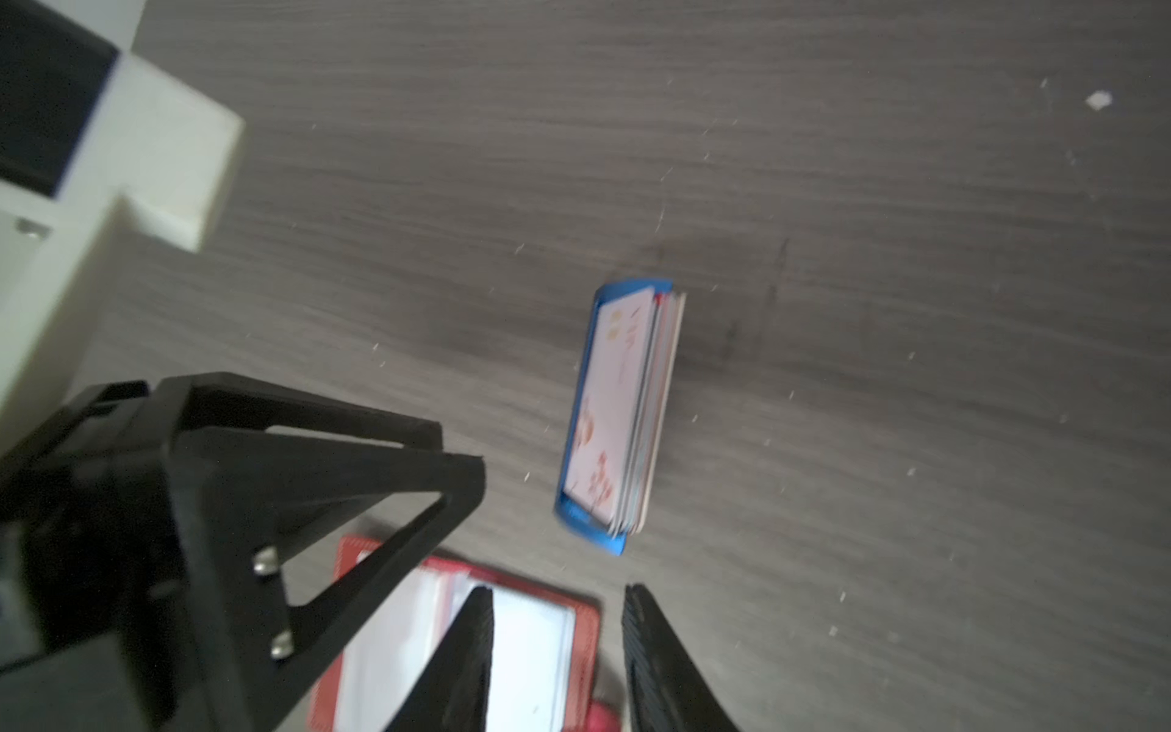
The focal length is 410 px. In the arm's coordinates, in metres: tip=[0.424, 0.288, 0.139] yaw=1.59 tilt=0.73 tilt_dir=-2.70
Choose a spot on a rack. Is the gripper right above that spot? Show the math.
Rack: pixel (574, 507)
Going straight down, the gripper lands at: (619, 541)
Offset right in the picture ≈ -0.025 m
Offset up in the picture ≈ 0.008 m
Picture right, in the arm's axes = (cos(yaw), sin(yaw)) = (cos(1.59), sin(1.59)) = (-0.019, 1.000)
Picture up, in the arm's axes = (-sin(yaw), cos(yaw)) = (-1.000, -0.019)
Move = offset right × picture right + offset up × picture up = -0.025 × (-0.019, 1.000) + 0.008 × (-1.000, -0.019) = (-0.008, -0.025) m
Goal = tip + move = (0.424, 0.288) + (-0.008, -0.025) = (0.416, 0.263) m
Length of the move = √((-0.008)² + (-0.025)²) = 0.026 m
Lined up (within 0.02 m)? 0.026 ≥ 0.02, so no
